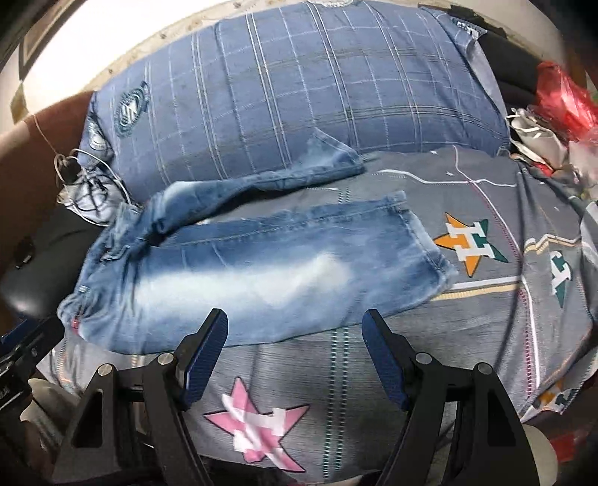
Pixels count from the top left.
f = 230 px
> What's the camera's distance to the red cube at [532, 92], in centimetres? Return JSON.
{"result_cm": null}
> I want to know how far the jeans at [243, 276] is from the camera. Use centimetres. Return JSON.
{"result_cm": 25.1}
> Compare the depth of point [379, 275] and point [233, 177]. Which is farther? Return JSON.
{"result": "point [233, 177]"}
